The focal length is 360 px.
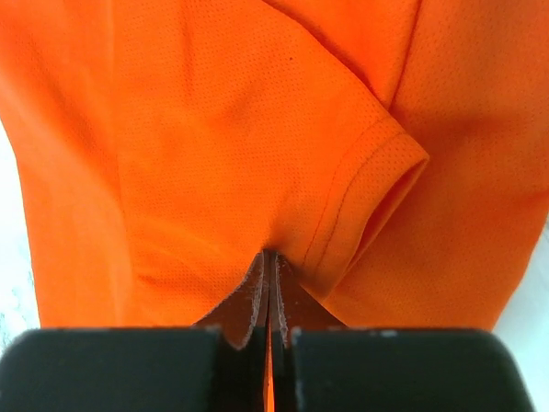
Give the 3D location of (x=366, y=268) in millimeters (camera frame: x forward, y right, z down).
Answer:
(133, 34, 23)

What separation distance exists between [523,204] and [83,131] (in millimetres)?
177

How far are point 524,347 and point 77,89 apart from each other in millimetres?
207

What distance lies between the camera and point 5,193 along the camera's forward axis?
0.218 meters

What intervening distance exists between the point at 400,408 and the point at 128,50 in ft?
0.511

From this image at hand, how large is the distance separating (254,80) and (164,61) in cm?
3.8

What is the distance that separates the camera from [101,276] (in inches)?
7.49

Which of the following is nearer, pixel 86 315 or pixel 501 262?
pixel 501 262

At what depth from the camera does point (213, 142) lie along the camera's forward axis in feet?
0.463

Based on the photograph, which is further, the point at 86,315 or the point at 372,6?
the point at 86,315

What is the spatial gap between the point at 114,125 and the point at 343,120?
10.1 cm

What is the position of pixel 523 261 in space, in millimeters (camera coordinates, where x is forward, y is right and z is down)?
(115, 81, 18)

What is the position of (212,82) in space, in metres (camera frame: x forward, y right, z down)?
(0.134, -0.023, -0.046)

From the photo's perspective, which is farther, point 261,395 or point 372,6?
point 372,6

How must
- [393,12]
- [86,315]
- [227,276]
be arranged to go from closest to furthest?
[393,12]
[227,276]
[86,315]

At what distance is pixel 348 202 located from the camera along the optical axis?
12.2 centimetres

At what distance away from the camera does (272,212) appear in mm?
138

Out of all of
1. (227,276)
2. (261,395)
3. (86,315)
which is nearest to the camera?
(261,395)

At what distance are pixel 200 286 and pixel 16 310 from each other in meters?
0.177

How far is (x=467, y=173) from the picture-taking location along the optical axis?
4.50 inches

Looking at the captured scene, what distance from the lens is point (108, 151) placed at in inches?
6.40

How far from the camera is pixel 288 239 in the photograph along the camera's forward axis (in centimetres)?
13.9

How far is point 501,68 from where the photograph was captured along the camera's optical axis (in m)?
0.104
